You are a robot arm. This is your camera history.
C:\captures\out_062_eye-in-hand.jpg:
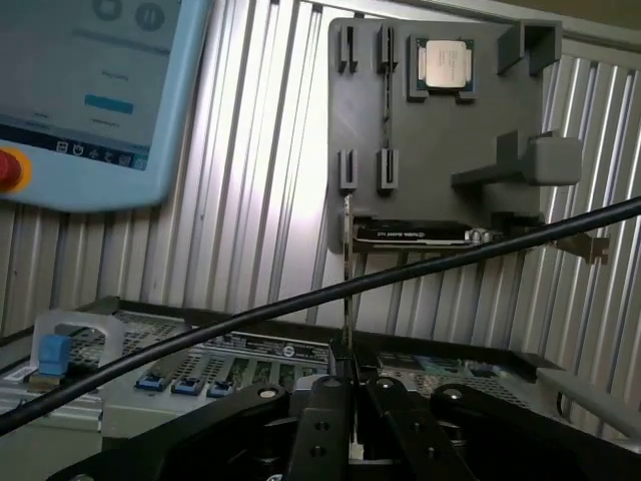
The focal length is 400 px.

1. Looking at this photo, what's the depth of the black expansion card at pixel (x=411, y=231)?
30.2 centimeters
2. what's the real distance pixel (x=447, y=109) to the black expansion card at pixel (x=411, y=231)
14.5 centimeters
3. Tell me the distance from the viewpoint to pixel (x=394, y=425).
8.7 centimeters
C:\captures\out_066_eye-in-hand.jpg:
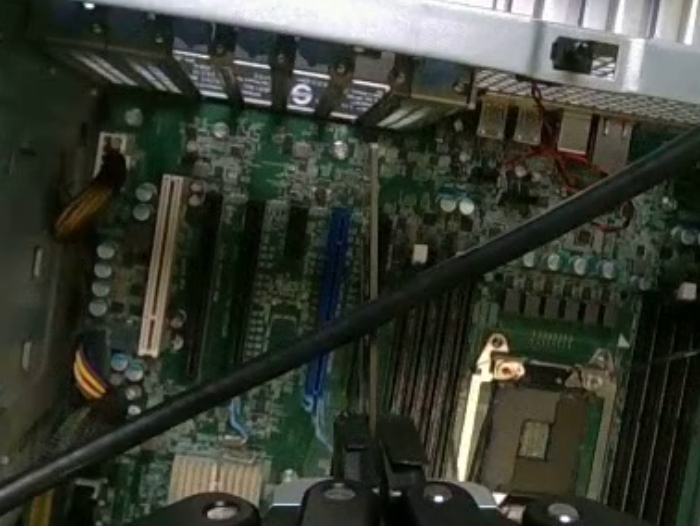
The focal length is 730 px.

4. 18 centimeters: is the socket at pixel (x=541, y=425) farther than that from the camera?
yes
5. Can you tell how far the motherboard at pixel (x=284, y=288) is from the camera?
36.1 centimeters
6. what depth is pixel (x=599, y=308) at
37.4 centimeters
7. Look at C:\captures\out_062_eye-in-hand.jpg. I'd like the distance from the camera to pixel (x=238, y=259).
37.3 centimeters
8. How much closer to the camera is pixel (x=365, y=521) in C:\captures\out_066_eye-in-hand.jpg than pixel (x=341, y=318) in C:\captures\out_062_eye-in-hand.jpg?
27.6 centimeters
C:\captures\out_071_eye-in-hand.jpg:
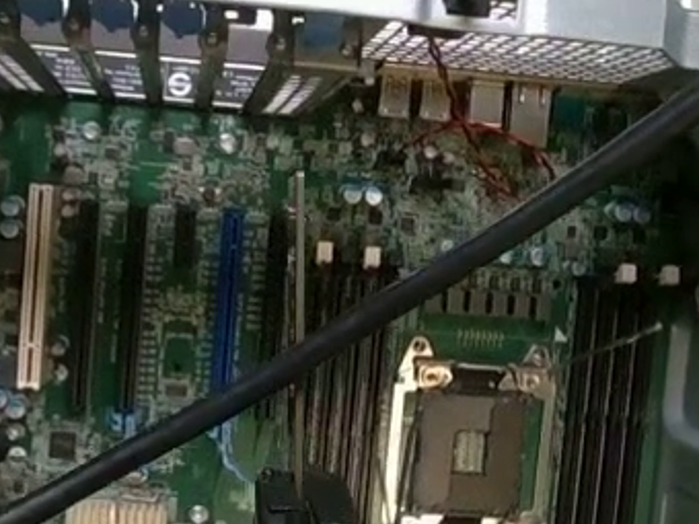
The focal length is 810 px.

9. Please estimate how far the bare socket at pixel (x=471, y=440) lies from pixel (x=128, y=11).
24.7 centimeters
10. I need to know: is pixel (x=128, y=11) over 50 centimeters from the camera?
no
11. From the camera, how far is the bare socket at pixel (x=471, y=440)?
38.0 centimeters
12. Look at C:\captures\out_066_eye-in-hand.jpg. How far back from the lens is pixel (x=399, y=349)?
36.8 centimeters
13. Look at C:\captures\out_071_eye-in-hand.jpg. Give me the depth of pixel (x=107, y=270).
34.2 centimeters
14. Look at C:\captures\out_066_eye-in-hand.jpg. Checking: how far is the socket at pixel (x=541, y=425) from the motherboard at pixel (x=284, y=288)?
14.9 centimeters
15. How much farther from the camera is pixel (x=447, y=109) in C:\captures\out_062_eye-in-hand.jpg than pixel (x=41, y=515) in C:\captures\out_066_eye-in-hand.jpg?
9.5 centimeters
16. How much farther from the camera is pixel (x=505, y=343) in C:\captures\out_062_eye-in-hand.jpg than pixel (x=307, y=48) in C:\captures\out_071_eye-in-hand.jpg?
14.9 centimeters
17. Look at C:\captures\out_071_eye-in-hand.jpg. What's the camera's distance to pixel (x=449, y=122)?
36.4 centimeters
